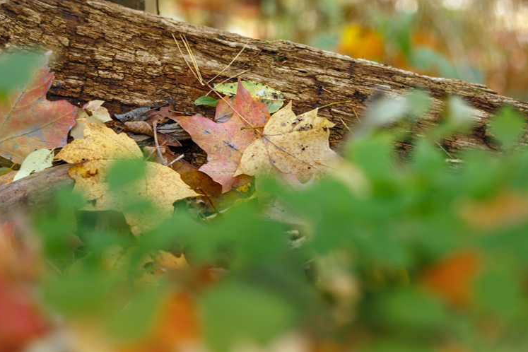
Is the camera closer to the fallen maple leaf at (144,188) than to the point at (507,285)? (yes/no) No
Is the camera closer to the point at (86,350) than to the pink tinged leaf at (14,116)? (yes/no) Yes
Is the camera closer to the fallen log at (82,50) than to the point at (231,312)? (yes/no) No
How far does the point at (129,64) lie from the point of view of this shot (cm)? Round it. 96
